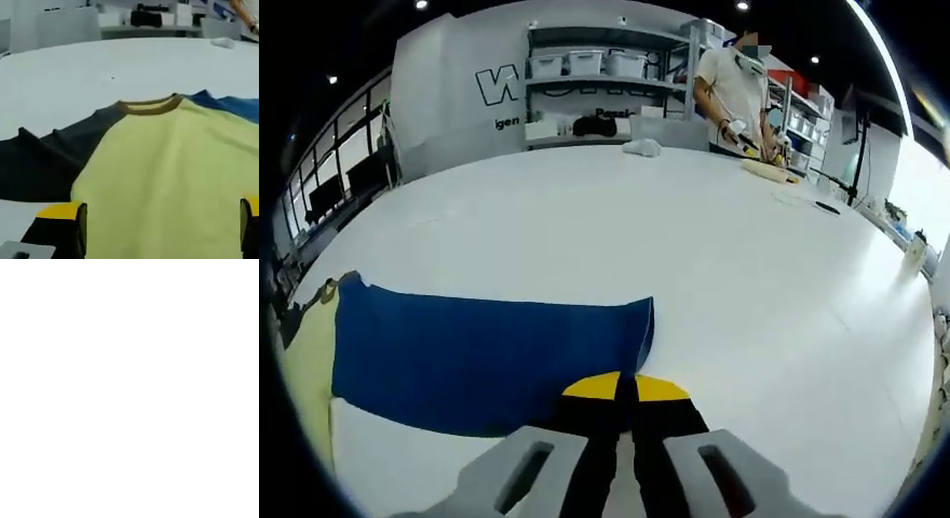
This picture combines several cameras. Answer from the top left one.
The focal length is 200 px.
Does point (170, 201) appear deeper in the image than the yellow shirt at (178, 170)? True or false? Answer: False.
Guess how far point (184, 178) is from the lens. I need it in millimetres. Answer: 224mm.
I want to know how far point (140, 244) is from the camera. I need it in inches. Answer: 6.3in.
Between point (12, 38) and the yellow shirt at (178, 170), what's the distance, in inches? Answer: 104.7in.
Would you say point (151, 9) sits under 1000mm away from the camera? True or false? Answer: False.
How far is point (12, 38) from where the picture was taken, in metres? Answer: 2.017m.
